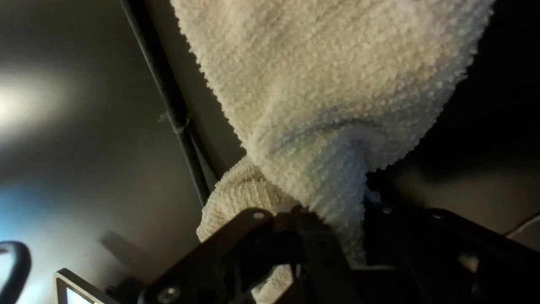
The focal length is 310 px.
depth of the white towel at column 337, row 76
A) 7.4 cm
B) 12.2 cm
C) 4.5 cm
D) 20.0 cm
B)
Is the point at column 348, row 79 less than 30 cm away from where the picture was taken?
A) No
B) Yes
B)
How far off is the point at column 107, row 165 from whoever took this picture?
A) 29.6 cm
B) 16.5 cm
A)
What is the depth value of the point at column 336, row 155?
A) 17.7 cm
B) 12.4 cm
B)
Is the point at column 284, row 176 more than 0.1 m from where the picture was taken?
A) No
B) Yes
B)
